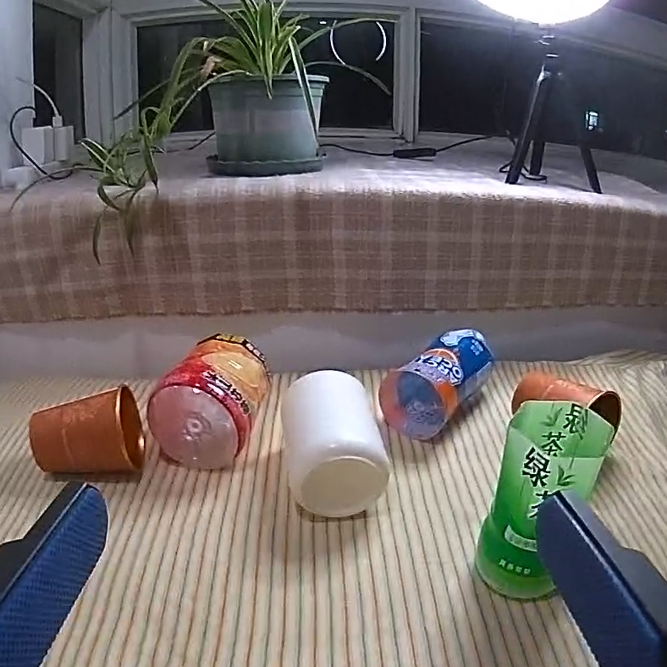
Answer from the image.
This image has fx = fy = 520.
With x increasing to the right across the image, is the x-coordinate of the orange cup at column 99, row 432 greater than that of the white cup at column 334, row 443? Answer: No.
If this photo were rotated 90 degrees counterclockwise, would the white cup at column 334, row 443 end up above or below the orange cup at column 99, row 432? Answer: Above.
